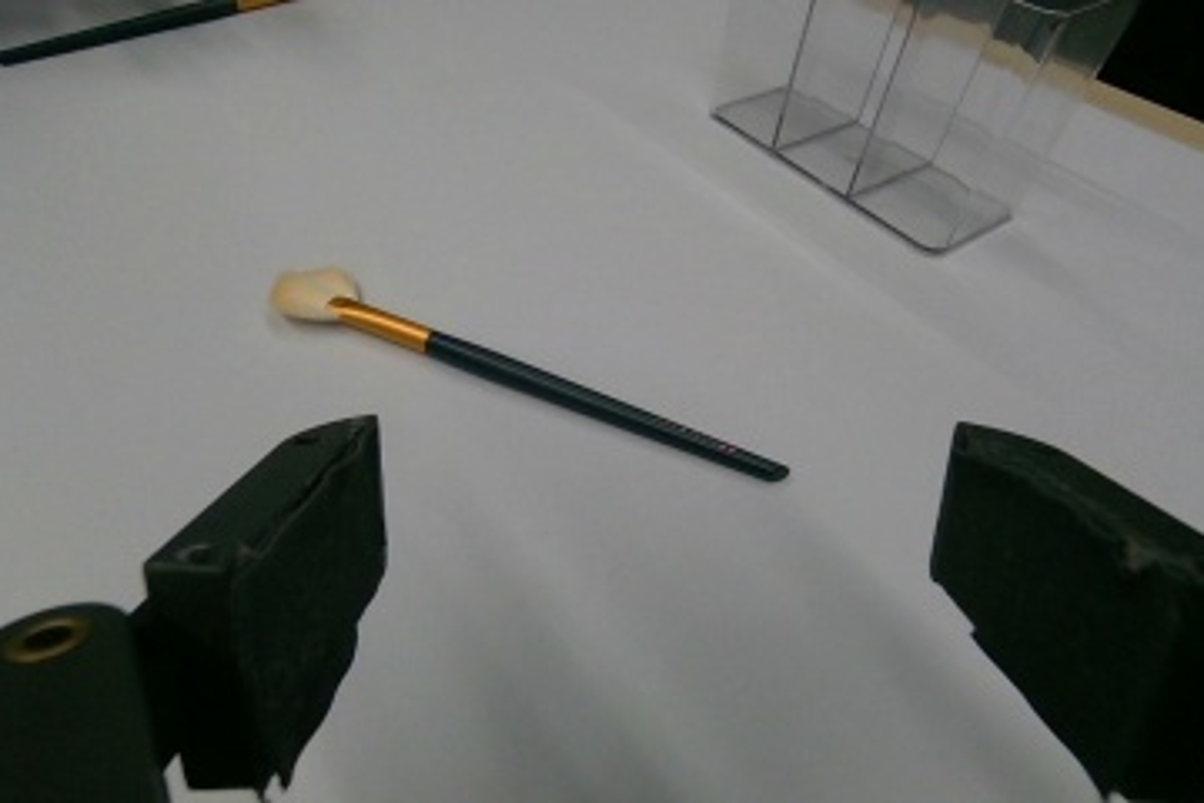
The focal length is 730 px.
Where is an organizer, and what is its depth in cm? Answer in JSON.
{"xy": [904, 95], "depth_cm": 25.0}
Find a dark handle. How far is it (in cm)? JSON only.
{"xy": [486, 363], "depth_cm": 21.1}
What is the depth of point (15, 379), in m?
0.207
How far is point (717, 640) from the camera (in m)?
0.163
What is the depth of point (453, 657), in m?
0.158
